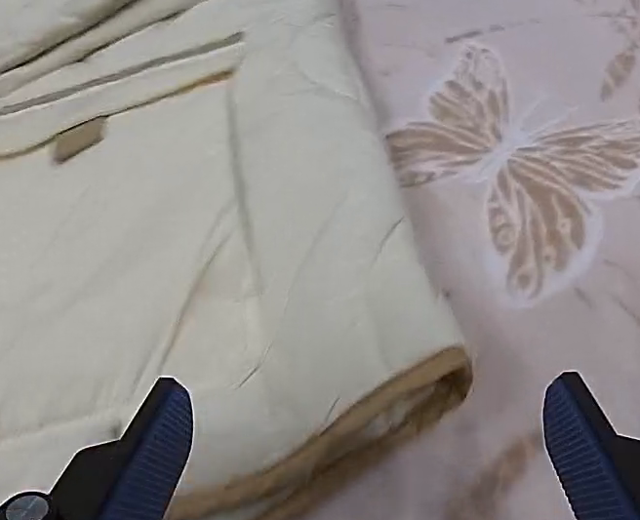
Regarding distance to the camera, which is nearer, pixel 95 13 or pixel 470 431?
pixel 470 431

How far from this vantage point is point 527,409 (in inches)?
6.54

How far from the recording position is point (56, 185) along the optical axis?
24.7 centimetres

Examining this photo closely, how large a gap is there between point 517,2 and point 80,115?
0.235 meters

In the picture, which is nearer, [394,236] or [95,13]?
[394,236]

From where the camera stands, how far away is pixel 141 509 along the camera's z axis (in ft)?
0.288

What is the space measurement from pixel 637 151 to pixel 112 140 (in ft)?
0.723

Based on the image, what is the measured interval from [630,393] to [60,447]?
0.564 ft

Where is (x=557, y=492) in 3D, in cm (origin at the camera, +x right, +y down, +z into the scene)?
(6.5, 6.6, 15.2)

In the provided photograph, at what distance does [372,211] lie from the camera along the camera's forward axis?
18.9 centimetres

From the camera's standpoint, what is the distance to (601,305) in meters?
0.176

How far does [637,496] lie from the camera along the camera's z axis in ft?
0.241

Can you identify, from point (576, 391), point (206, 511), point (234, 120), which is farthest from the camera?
point (234, 120)

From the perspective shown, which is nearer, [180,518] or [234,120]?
[180,518]

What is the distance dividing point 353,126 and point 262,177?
3.9 centimetres

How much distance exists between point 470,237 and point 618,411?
7.9 cm

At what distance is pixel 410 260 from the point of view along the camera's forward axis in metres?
0.172

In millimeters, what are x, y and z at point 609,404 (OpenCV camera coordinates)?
(83, 43, 158)

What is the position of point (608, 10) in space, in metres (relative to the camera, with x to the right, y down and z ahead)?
(0.150, -0.131, 0.273)

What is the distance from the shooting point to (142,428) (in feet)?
0.313

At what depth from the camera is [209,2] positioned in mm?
323

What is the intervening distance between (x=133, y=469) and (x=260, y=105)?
182 millimetres

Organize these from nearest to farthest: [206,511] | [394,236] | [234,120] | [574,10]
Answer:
[206,511], [394,236], [234,120], [574,10]
